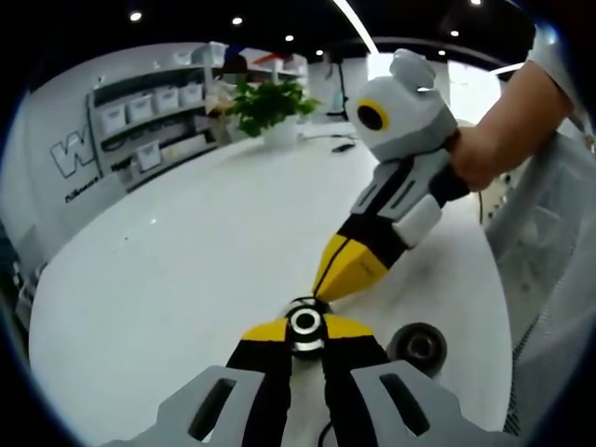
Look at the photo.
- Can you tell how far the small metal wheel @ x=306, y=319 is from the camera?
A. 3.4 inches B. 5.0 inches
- B
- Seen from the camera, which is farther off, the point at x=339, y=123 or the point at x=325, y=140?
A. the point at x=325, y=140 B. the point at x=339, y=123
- B
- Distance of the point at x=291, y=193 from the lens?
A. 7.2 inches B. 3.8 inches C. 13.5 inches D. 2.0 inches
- C
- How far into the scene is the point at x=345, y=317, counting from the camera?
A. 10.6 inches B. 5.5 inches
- B
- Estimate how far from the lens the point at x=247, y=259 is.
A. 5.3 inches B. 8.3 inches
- B
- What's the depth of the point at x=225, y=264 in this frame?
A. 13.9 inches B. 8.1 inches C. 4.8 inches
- B
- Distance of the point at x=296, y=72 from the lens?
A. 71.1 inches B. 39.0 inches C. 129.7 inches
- C
